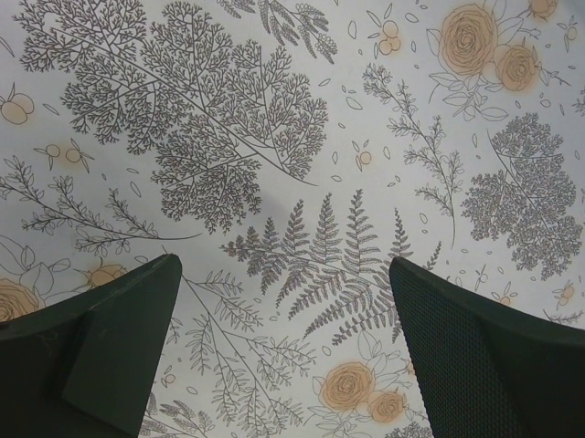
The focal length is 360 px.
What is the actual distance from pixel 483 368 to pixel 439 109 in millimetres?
177

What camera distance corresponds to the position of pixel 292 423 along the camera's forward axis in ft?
0.813

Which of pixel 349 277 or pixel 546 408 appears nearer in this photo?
pixel 546 408

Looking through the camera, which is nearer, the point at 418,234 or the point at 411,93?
the point at 411,93

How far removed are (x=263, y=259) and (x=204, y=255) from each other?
0.114 feet

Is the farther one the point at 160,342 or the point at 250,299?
the point at 250,299

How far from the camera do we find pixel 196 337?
0.215 metres

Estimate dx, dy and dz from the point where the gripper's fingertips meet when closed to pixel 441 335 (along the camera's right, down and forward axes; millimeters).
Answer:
(46, 15, -46)

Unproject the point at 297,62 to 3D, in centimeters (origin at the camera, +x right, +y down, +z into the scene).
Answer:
(0.7, -8.5, 19.1)

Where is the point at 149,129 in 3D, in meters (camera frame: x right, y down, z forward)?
(-0.069, -0.047, 0.181)

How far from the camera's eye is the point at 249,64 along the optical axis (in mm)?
185

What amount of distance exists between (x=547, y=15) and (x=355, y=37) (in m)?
0.128

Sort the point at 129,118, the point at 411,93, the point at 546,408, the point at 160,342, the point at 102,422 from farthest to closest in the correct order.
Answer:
the point at 411,93 → the point at 129,118 → the point at 160,342 → the point at 102,422 → the point at 546,408

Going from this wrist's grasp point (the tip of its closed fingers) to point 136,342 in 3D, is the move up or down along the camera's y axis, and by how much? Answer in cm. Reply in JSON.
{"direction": "down", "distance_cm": 1.9}

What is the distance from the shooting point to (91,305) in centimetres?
9.1

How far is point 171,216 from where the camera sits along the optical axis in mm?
194

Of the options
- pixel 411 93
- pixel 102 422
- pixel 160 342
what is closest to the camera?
pixel 102 422

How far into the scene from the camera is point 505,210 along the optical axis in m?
0.246

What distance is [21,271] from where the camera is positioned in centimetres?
18.3

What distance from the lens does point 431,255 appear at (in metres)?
0.241

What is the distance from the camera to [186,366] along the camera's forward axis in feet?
0.715

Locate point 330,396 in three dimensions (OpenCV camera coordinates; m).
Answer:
(0.032, 0.122, 0.250)

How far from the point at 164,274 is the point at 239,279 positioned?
83 millimetres

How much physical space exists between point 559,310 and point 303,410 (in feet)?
0.718

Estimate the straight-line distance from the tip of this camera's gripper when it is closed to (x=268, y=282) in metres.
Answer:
0.071

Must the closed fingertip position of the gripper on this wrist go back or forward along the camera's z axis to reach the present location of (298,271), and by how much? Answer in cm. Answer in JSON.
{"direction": "forward", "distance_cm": 7.1}

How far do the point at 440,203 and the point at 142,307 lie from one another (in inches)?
7.58
